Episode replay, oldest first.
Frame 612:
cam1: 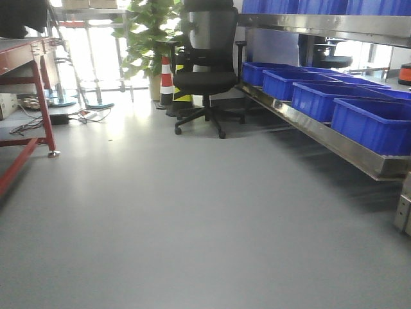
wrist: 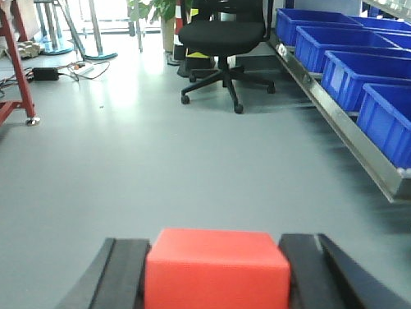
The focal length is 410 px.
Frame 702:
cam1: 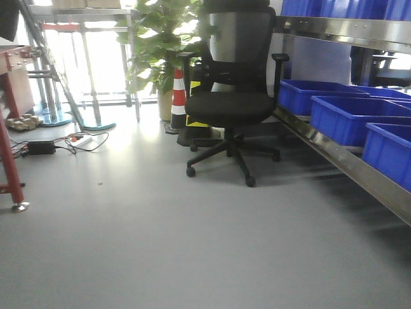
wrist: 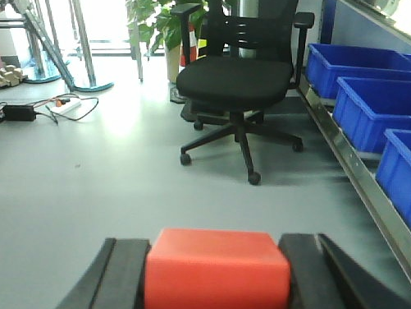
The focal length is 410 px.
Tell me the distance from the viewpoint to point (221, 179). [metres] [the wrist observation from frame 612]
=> Close to 1.89 m.
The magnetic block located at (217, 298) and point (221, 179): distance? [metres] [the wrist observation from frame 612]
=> ~1.80 m
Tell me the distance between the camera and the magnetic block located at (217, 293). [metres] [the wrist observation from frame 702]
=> Approximately 0.09 m.
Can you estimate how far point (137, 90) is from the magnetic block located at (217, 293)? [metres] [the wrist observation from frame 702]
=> Straight line: 2.80 m.
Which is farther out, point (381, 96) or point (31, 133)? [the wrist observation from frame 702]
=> Point (31, 133), I'd say.
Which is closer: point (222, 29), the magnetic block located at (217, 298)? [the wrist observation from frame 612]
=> the magnetic block located at (217, 298)
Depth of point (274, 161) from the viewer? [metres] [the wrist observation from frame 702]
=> About 2.02 m.
